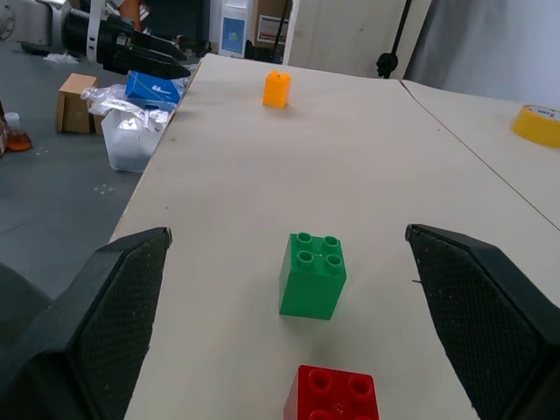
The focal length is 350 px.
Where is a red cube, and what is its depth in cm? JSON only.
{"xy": [324, 394], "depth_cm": 12.6}
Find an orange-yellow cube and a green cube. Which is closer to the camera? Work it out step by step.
Orange-yellow cube: pixel (276, 85), depth ≈ 46.2 cm
Green cube: pixel (313, 270), depth ≈ 18.3 cm
Compare the depths: 18.3 < 46.2
Closer to the camera: green cube
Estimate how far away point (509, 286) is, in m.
0.07
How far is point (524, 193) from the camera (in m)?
0.38
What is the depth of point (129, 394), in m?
0.07
